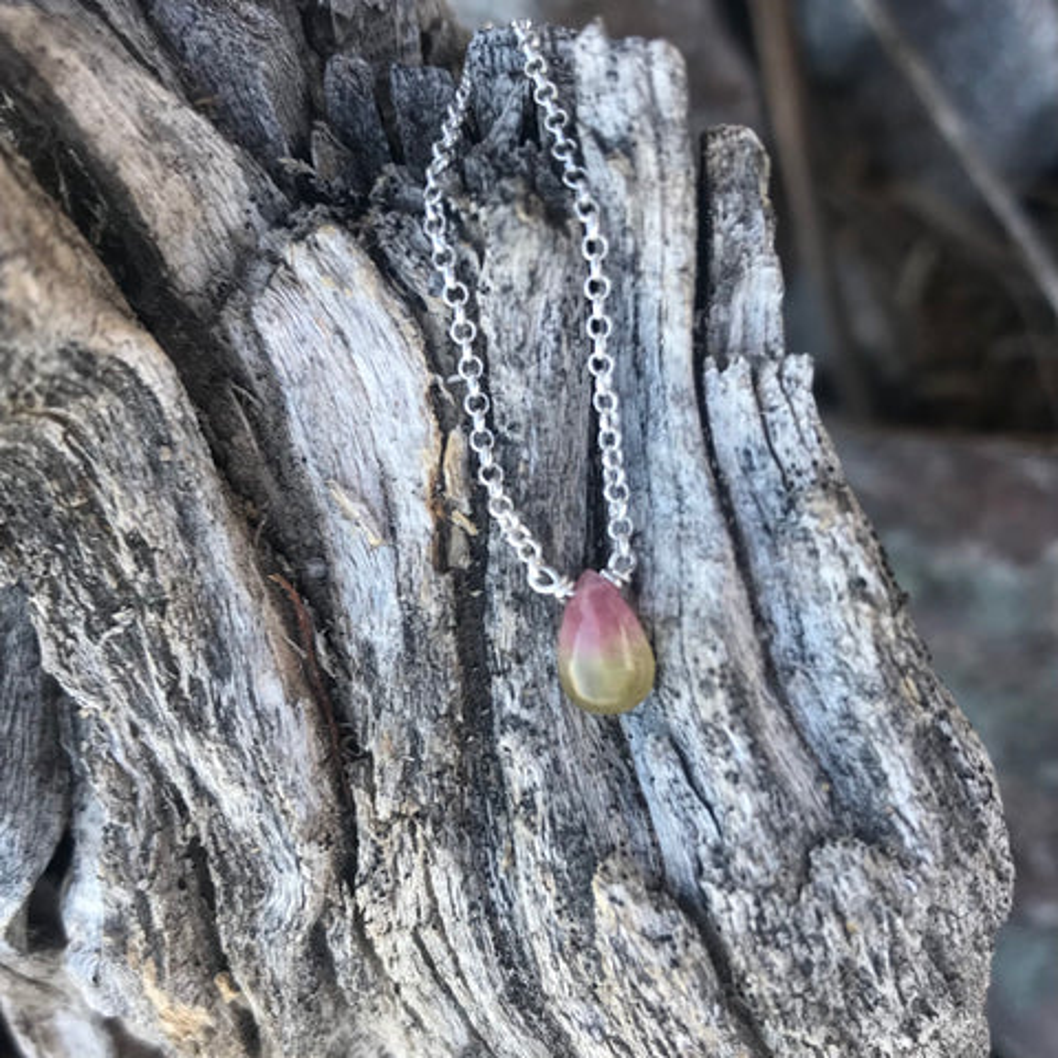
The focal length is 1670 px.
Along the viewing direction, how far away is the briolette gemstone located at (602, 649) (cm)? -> ~13.4 cm
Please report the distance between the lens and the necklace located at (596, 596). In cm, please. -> ~13.8 cm
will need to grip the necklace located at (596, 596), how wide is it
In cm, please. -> ~1.2 cm
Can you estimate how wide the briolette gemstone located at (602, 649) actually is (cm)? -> ~0.7 cm
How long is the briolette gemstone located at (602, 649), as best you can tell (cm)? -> ~1.2 cm
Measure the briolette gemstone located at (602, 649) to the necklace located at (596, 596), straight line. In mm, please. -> ~6 mm
